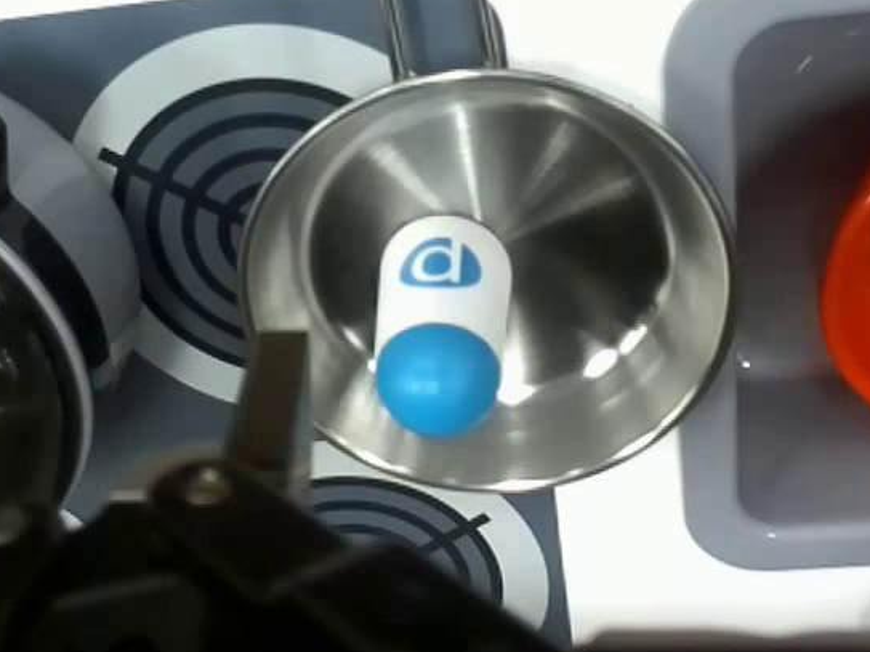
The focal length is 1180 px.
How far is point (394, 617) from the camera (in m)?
0.090
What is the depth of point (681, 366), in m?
0.300
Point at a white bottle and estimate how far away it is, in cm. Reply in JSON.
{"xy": [441, 317], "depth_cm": 26.4}
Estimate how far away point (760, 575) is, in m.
0.356
